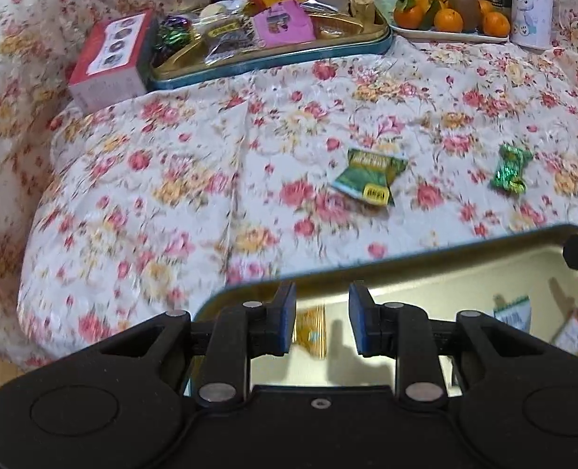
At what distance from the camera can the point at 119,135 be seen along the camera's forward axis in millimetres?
362

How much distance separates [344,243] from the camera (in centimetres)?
26.2

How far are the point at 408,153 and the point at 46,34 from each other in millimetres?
463

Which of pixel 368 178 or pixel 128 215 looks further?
pixel 128 215

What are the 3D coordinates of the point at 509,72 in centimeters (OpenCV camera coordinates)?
(26.8, -19.7, 33.5)

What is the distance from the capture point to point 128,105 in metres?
0.38

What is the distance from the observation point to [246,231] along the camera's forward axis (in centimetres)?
27.8

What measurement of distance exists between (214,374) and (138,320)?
0.686 feet

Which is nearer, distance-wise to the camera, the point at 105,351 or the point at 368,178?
the point at 105,351

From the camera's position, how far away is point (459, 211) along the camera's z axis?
26.0cm

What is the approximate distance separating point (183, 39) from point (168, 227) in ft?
0.83

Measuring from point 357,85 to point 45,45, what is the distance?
0.40 metres

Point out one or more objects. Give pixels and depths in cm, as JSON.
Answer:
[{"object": "red-white box", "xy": [110, 61], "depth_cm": 34.6}, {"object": "gold metal tray", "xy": [460, 268], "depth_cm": 23.1}, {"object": "gold packet", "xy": [312, 331], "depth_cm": 22.3}]

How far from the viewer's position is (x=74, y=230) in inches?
11.75

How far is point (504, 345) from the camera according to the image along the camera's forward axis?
0.08m

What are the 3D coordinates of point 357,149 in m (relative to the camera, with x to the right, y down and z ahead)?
(0.060, -0.074, 0.297)

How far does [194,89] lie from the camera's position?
365 millimetres

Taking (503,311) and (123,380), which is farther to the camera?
(503,311)
